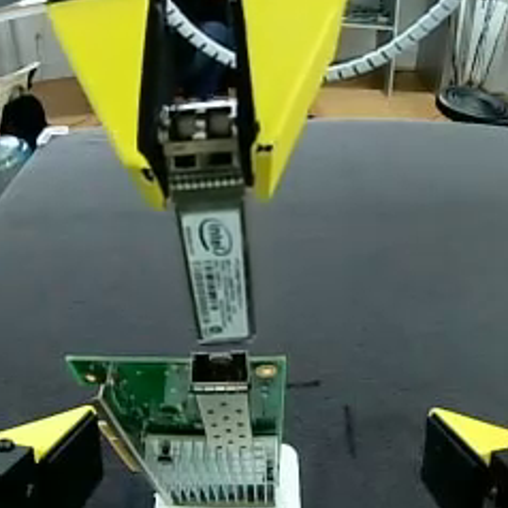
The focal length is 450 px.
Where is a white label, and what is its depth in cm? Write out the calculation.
Position in the image: (212, 235)
Edges: (190, 277), (243, 273)
Span in pixels = √((243 - 190)² + (277 - 273)²) = 53 px
Physical span ≈ 1.4 cm
Depth = focal length × physical span / span in pixels = 450 × 1.4 / 53 = 11.9 cm
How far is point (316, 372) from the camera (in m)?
0.289
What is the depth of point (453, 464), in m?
0.084
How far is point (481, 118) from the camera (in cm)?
141.4
